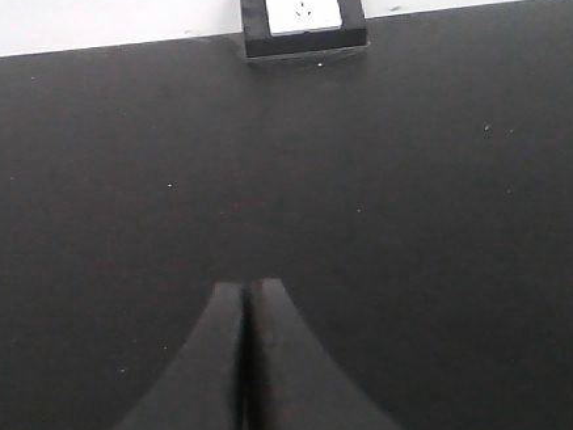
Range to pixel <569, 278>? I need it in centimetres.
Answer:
43.7 cm
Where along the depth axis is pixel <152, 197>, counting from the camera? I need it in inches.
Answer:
21.2 in
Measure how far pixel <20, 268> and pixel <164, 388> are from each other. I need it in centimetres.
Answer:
43.0 cm
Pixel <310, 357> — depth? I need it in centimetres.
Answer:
9.0 cm
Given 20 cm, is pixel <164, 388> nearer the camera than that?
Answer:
yep
